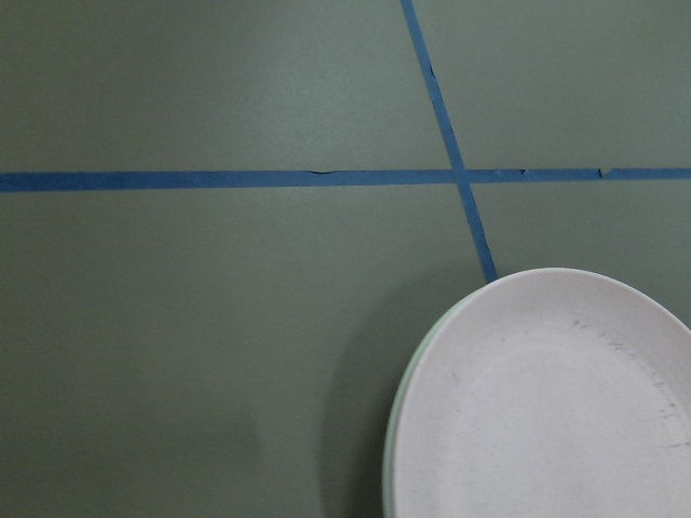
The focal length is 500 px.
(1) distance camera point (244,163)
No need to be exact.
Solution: About 28 centimeters from the camera.
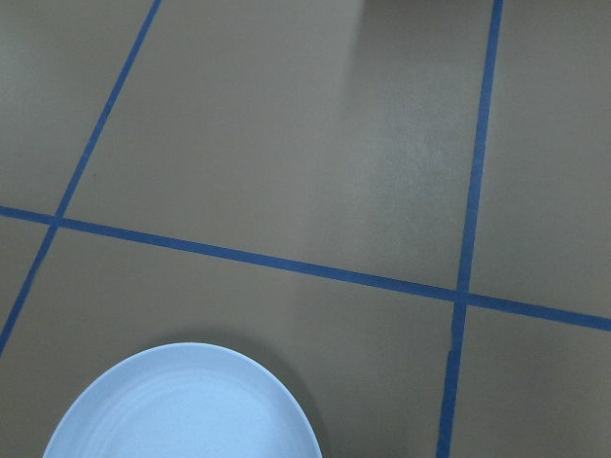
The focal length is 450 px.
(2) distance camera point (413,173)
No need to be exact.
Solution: About 42 centimeters from the camera.
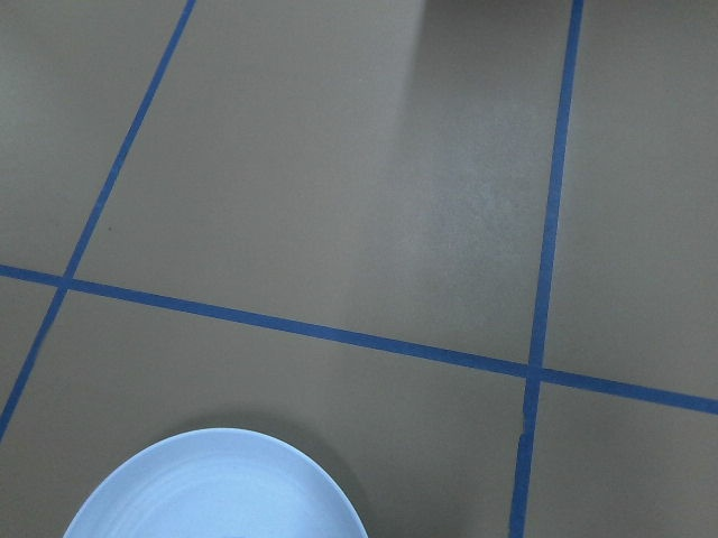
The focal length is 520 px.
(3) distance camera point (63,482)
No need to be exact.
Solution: About 40 centimeters from the camera.
